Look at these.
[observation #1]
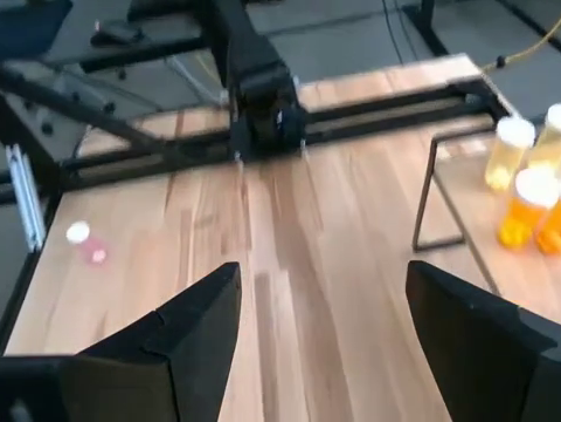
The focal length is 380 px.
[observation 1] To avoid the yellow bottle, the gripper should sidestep left.
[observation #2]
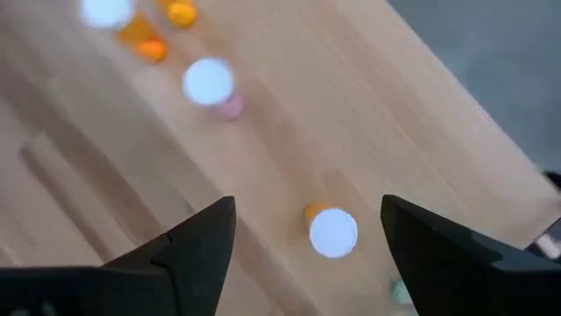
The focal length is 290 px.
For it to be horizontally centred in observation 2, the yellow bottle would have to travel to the right.
